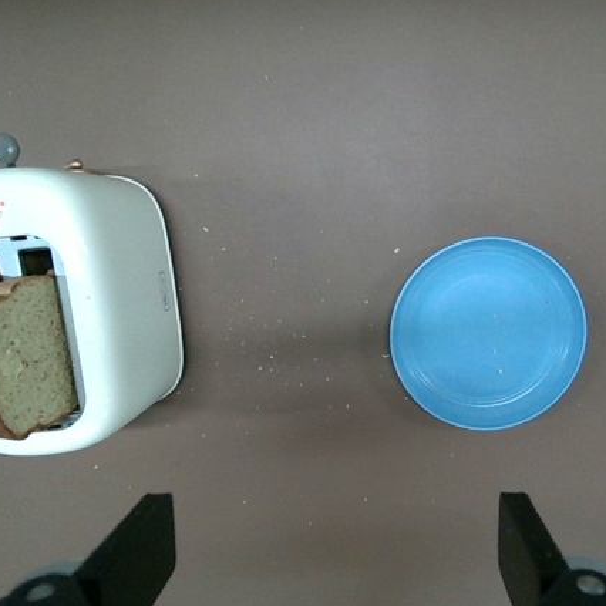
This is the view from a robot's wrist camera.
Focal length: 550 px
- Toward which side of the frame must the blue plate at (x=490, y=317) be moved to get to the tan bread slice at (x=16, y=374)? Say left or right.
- Left.
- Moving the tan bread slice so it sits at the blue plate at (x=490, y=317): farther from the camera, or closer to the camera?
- Farther.
